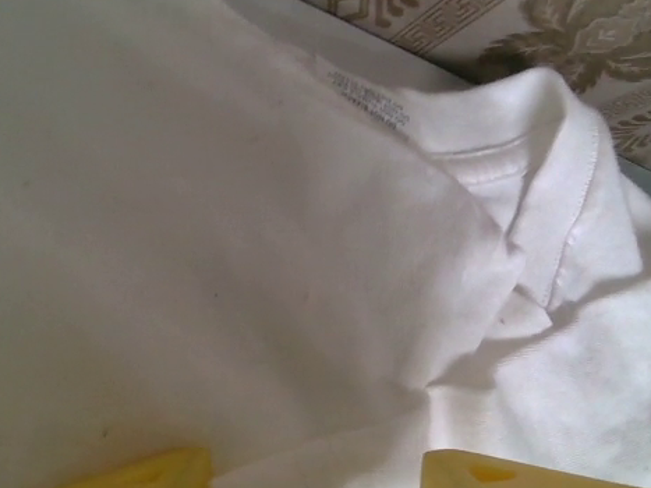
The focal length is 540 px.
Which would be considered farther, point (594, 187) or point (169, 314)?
point (594, 187)

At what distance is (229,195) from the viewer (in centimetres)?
11.0

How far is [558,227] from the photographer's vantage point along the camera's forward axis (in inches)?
6.39

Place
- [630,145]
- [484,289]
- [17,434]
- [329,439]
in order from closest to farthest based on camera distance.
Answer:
[17,434], [329,439], [484,289], [630,145]

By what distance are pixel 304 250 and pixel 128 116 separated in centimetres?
4.3

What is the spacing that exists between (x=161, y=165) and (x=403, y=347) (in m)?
0.064

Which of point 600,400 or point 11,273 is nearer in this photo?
point 11,273

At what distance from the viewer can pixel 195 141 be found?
0.358 feet

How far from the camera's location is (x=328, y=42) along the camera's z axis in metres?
0.155

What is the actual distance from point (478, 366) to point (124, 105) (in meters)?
0.099

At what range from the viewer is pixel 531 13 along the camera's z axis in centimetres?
15.9

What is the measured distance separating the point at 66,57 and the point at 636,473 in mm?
185

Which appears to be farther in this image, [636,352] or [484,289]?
[636,352]

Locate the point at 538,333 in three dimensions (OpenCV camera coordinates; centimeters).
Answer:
(6.0, 2.6, 15.2)

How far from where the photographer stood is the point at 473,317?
0.428ft

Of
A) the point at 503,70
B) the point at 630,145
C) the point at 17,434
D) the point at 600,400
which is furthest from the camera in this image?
the point at 630,145

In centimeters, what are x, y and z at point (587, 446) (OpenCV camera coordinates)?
(7.5, 5.8, 15.2)

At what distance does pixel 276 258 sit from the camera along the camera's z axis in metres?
0.112

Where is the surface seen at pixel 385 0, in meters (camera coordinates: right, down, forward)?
(0.017, -0.069, 0.157)

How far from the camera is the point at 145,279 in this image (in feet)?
0.323

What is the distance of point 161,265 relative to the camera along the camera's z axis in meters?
0.101

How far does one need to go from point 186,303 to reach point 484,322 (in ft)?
0.239

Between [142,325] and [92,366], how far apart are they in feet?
0.035
